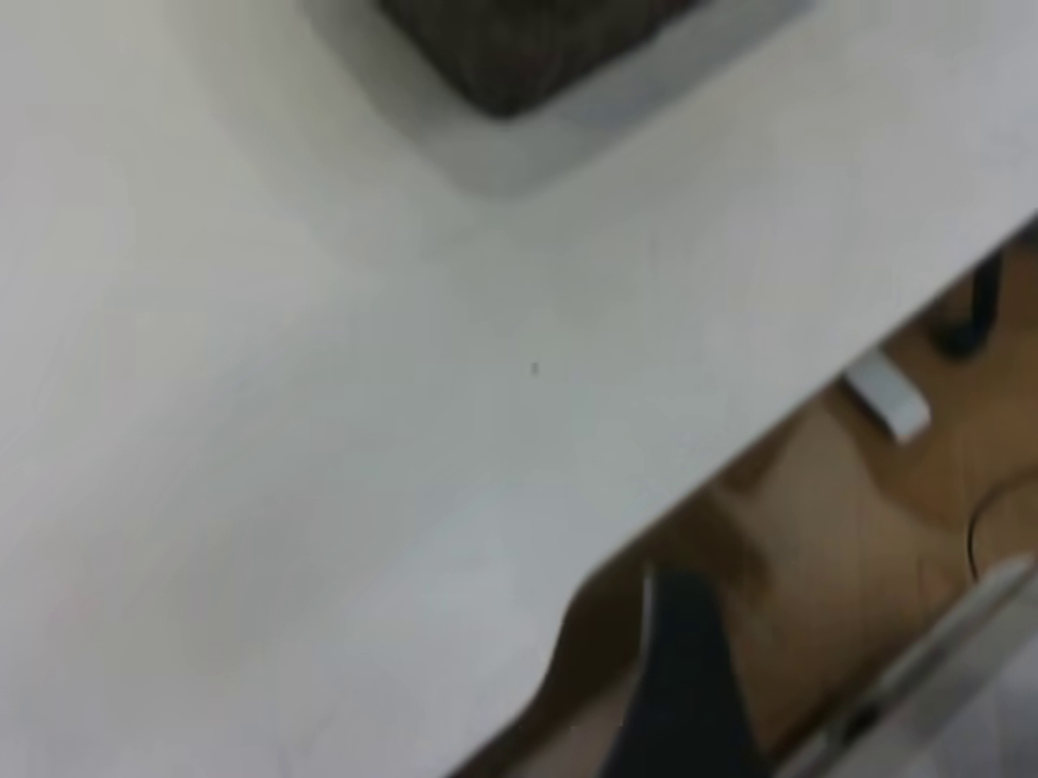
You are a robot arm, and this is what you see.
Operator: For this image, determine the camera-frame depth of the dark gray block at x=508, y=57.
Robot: About 0.410 m.
